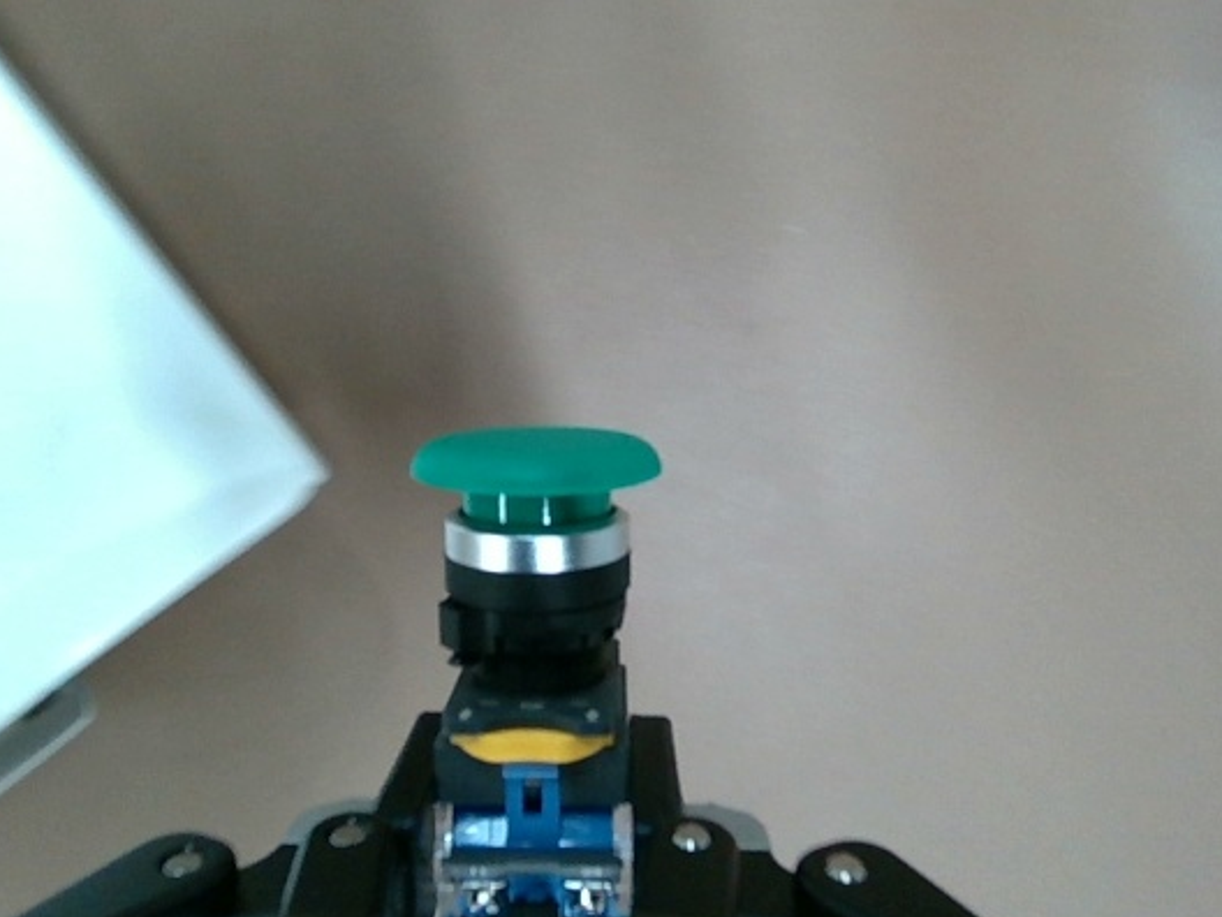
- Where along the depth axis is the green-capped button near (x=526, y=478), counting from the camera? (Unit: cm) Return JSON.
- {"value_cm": 13}
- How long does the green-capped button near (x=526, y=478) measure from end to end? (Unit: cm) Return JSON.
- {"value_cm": 4}
